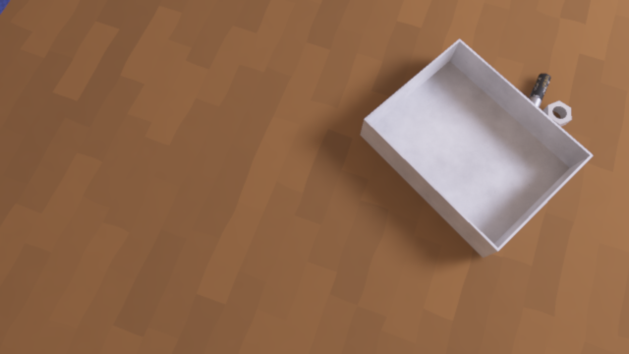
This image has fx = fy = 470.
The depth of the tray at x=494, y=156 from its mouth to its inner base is 1.6 inches.
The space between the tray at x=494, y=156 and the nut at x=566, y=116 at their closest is 0.8 inches.
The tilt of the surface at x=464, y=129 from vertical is 90°.
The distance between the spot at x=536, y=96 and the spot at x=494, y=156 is 3.4 inches.
